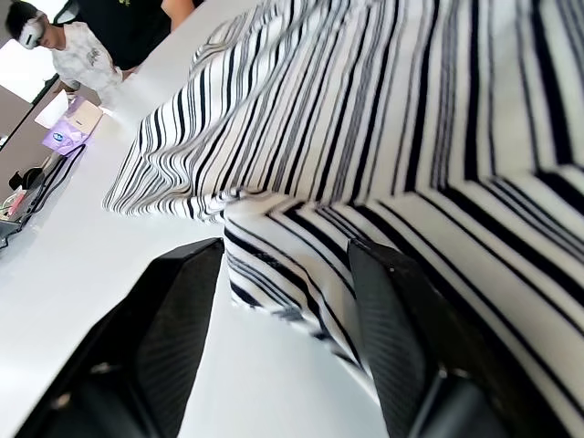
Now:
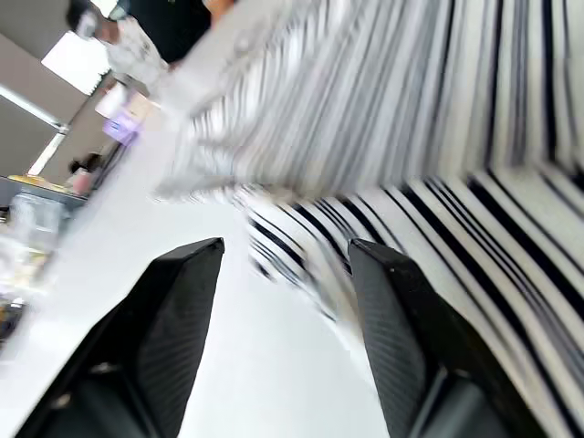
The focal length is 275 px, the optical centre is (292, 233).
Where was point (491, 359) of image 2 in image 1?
on the gripper
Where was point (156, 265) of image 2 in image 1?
on the gripper
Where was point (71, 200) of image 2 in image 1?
[6, 225]
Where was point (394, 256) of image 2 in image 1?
on the gripper
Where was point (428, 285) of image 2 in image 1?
on the gripper
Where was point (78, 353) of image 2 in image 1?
on the gripper
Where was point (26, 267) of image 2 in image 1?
out of view
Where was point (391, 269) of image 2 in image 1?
on the gripper
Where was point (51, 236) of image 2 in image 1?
out of view
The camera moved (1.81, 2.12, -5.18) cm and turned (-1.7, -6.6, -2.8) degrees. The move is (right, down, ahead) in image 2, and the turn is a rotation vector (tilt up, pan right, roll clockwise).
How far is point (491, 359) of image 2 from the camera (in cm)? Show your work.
In image 1: it moves with the camera, so can't triangulate
Estimated depth ≈ 5.3 cm
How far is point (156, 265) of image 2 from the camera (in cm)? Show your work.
In image 1: it moves with the camera, so can't triangulate
Estimated depth ≈ 7.2 cm
